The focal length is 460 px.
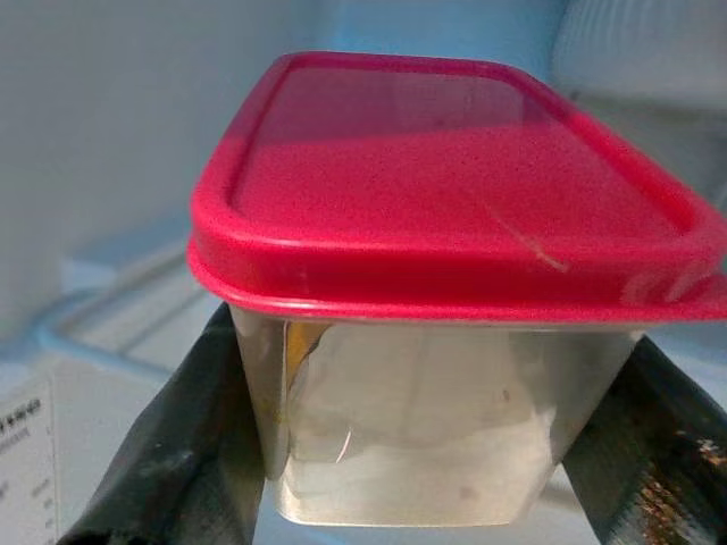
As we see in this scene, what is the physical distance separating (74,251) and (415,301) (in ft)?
0.51

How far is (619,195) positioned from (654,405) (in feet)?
0.10

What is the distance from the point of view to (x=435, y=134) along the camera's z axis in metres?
0.07

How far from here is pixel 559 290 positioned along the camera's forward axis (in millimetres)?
53

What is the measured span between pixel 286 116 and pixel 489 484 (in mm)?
72

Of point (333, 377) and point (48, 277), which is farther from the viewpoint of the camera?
point (48, 277)

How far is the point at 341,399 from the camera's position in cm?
6.5

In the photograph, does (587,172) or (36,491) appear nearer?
(587,172)

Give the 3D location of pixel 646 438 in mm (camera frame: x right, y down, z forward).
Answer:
(39, 24, 63)

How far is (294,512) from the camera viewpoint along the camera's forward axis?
3.30 inches

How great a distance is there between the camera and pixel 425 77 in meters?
0.10

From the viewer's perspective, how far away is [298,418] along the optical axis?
67mm

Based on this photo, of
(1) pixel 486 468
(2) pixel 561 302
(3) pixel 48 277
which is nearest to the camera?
(2) pixel 561 302

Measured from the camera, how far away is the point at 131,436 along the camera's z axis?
6.0 cm

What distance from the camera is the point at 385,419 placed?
0.07m

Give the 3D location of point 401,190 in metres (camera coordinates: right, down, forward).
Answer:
(0.005, -0.010, 0.061)

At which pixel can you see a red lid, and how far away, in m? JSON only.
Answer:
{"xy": [453, 193], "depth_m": 0.061}

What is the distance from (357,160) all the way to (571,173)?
0.102 ft
